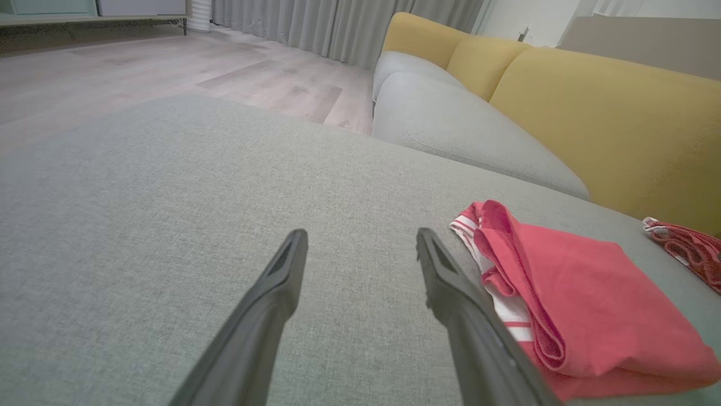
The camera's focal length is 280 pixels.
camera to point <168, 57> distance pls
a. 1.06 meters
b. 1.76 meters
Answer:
b.
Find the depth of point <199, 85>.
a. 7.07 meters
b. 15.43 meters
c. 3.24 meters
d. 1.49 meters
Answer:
d.
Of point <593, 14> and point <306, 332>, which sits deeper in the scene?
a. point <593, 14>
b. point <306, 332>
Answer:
a.
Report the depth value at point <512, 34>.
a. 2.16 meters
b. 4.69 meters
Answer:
a.
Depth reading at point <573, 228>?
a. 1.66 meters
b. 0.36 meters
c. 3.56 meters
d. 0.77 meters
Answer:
b.
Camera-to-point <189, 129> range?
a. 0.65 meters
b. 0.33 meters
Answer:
b.
